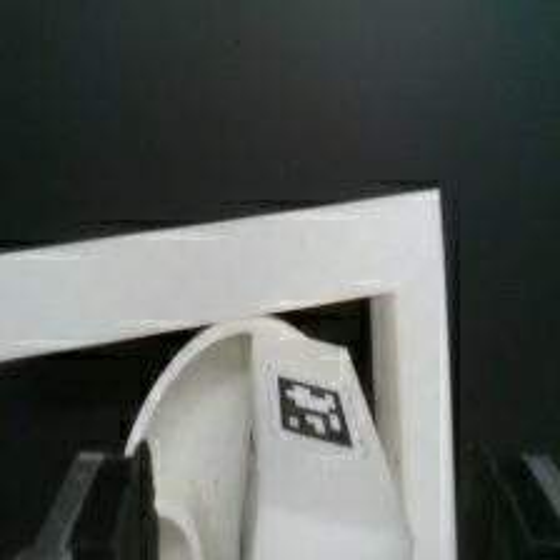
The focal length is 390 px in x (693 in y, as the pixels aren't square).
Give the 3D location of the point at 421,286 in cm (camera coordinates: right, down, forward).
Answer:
(5.1, 0.2, 14.8)

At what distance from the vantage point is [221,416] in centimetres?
16.1

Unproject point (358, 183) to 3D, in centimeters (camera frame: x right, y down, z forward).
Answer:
(3.3, -2.3, 17.4)

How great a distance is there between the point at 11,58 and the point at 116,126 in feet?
0.141

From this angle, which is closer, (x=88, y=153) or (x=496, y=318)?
(x=88, y=153)

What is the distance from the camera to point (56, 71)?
16.0 centimetres

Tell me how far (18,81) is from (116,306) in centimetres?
7.4

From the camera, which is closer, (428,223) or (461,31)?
(428,223)

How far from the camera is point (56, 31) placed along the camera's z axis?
0.160 m

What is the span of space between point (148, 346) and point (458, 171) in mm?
143

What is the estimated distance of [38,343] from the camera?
13.2 cm

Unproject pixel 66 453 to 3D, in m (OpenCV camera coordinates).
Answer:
(-0.089, 0.041, 0.162)

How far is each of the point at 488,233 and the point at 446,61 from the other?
4.8 centimetres

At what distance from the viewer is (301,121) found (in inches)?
6.74

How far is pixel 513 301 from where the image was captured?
0.184m

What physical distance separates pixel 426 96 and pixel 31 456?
188 mm

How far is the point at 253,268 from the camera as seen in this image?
0.140 metres

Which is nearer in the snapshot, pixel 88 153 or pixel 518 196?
pixel 88 153

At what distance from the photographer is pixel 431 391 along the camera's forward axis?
0.492ft

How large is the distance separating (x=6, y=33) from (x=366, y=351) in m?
0.166

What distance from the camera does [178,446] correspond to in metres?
0.158
